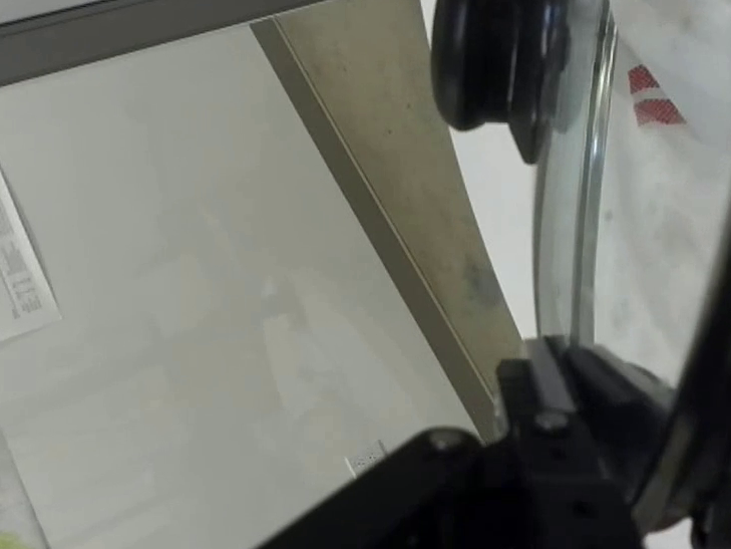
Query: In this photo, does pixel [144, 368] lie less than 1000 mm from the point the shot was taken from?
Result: No
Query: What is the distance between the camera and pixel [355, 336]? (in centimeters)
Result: 246.0 cm
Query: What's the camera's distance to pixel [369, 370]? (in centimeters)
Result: 243.1 cm
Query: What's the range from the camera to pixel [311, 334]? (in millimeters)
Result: 2430 mm
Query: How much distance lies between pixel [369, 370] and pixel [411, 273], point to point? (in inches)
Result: 15.4 in
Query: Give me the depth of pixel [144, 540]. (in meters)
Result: 2.130 m
